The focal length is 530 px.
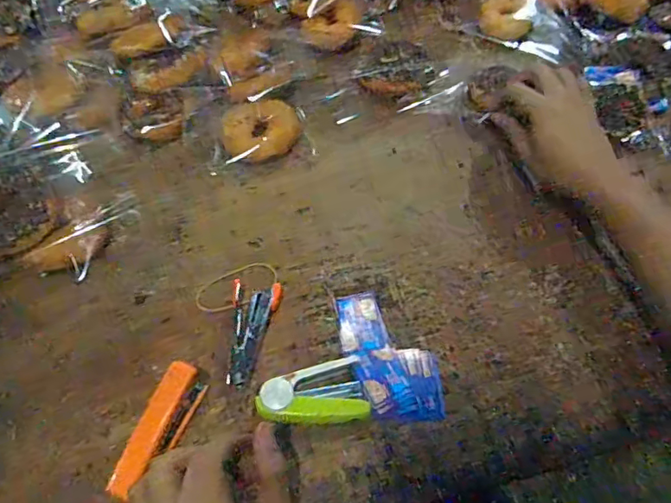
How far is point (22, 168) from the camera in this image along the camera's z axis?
1.729 ft

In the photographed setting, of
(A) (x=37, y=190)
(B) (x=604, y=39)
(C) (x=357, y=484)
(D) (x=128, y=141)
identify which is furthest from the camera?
(B) (x=604, y=39)

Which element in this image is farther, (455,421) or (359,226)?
(359,226)

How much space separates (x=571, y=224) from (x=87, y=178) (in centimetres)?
48.3

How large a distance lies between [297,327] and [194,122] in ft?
0.897

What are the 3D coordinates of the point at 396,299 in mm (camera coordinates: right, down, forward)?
(56, 44, 491)

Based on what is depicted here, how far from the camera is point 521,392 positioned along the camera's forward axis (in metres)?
0.443

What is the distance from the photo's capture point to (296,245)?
52.4 cm

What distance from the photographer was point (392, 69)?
0.641 meters

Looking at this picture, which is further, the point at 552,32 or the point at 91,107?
the point at 552,32

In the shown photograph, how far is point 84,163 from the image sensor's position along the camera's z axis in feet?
1.798

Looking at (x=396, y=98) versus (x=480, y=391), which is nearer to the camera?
(x=480, y=391)

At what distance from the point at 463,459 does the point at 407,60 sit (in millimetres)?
454

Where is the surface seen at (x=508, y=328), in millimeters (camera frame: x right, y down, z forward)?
(154, 69, 475)

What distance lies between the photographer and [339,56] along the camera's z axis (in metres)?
0.660

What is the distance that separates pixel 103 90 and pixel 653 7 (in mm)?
685

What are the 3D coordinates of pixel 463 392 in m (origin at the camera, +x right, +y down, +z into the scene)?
(0.106, 0.117, 0.441)

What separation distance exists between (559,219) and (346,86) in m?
0.287

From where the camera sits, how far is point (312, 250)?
0.521 m

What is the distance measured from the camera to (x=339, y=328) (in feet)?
1.554

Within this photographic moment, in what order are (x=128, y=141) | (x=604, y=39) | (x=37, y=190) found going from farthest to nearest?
(x=604, y=39) > (x=128, y=141) > (x=37, y=190)

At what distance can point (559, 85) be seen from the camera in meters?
0.522

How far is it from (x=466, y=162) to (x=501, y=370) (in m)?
0.231
